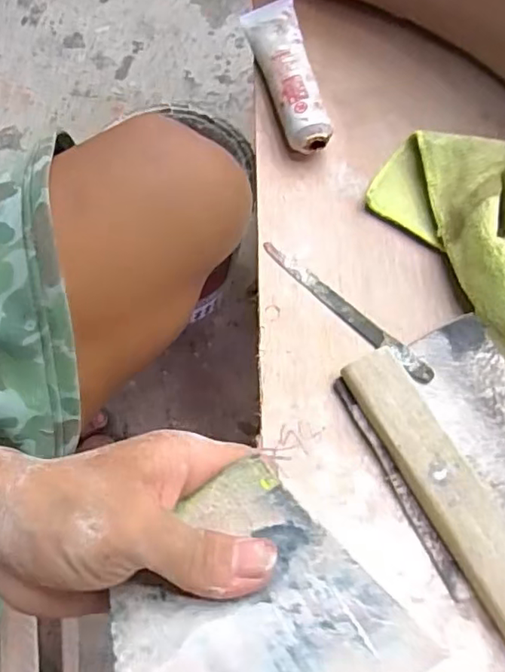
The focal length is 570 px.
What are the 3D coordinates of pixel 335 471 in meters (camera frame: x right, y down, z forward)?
(0.051, 0.086, 0.387)

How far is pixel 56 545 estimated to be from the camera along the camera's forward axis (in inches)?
8.42

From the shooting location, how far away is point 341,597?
9.00 inches

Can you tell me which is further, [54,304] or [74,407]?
[74,407]

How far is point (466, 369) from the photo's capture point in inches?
16.06

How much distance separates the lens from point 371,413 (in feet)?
1.271

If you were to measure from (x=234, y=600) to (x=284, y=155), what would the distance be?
351 mm

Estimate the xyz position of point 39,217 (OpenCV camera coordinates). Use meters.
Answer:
(-0.118, -0.066, 0.295)

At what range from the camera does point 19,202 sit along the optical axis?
30.2cm

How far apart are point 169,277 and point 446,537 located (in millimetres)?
230

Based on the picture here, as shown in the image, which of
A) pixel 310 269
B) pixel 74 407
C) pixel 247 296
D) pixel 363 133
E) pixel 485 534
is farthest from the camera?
pixel 247 296

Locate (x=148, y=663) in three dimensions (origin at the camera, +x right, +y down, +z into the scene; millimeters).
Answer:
(-40, 121, 219)

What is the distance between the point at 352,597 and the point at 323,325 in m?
0.222

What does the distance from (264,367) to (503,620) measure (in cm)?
19.9

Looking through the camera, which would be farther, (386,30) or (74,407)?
(386,30)

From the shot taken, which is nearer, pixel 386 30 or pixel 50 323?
pixel 50 323

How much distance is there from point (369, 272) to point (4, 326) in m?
0.270

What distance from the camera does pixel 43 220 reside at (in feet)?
0.964

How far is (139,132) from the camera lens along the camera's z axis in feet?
1.078

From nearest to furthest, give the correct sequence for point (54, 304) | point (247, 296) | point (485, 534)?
point (54, 304), point (485, 534), point (247, 296)

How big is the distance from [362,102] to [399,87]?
0.118 feet

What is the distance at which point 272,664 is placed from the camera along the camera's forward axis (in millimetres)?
216

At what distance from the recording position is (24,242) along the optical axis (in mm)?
294
